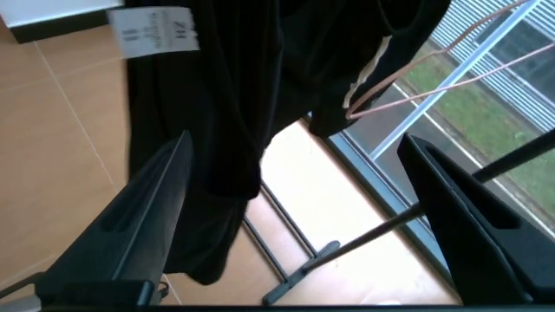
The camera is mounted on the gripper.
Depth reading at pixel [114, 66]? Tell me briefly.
The range from the camera to pixel [114, 66] is 1.44 meters.
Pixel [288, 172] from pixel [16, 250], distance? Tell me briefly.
The direct distance between pixel [288, 172] and pixel [16, 250] works out to 1.07 meters.
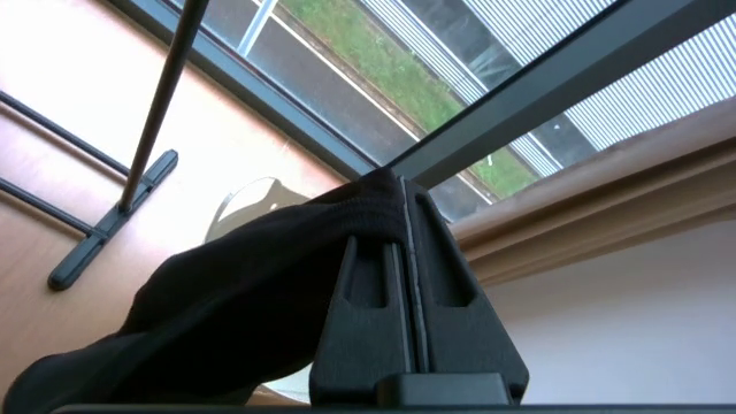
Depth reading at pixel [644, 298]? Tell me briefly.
The range from the camera to pixel [644, 298] is 0.84 meters.
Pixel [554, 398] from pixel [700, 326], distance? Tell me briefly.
The direct distance between pixel [554, 398] and pixel [700, 326] works out to 0.34 meters.
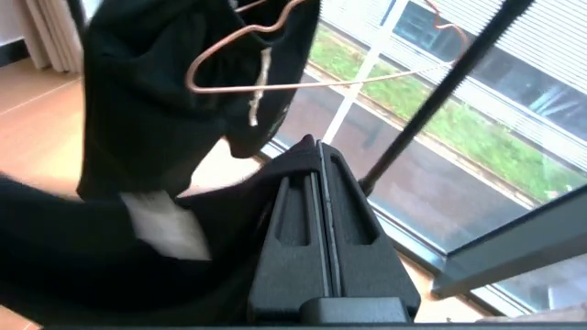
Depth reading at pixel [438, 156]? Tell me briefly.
The range from the camera to pixel [438, 156] is 1.13 meters.
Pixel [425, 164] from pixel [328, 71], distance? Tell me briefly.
The direct distance between pixel [425, 164] and pixel [328, 71] works out to 0.53 meters.
